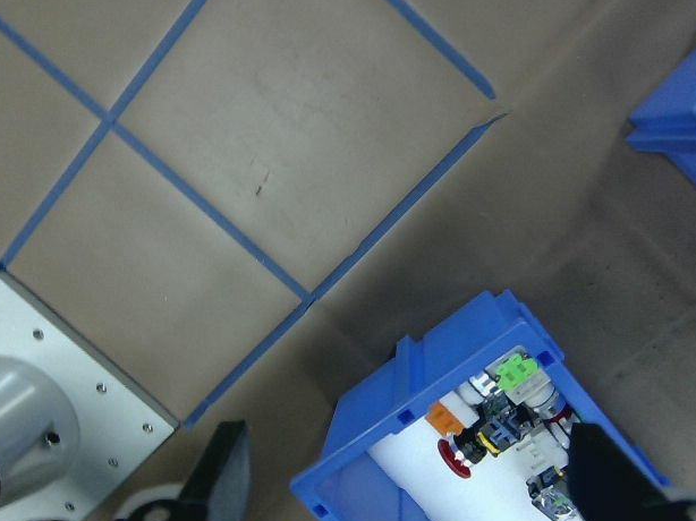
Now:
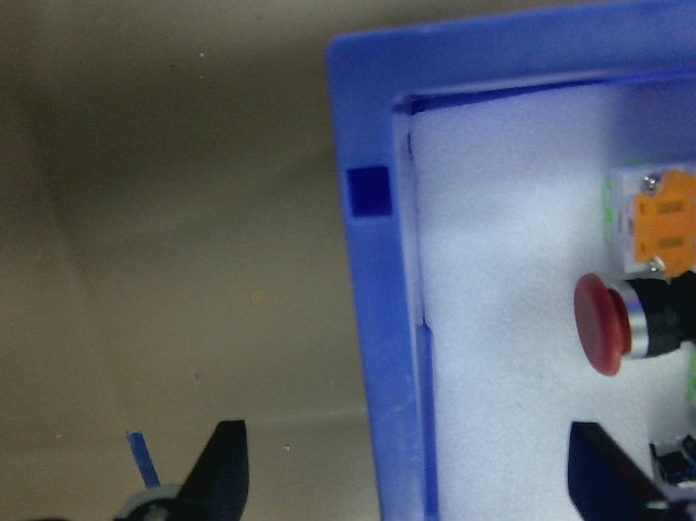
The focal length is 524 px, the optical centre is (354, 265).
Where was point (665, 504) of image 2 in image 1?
on the gripper
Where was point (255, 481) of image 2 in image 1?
[249, 484]
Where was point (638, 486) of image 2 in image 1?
on the gripper
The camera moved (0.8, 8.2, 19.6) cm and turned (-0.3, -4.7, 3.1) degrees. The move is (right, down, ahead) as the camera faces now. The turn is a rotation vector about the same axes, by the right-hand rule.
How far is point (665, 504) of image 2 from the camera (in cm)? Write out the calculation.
Same point in image 1: it moves with the camera, so can't triangulate
Estimated depth ≈ 10.4 cm
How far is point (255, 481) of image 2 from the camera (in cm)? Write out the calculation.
Same point in image 1: (249, 484)
Lens distortion: small
With the camera's turn undone = (249, 484) rotated by (0.3, 4.7, -3.1) degrees = (305, 482)
Parallax in x = 305 - 255 = 50 px
Pixels from centre = 305 - 354 = -49 px
Depth = (focal length · move right - pixels from centre · move ahead) / parallax = (524 · 0.8 - (-49) · 19.6) / 50 = (419.2 - (-960.4)) / 50 = 1379.6 / 50 = 27.6 cm
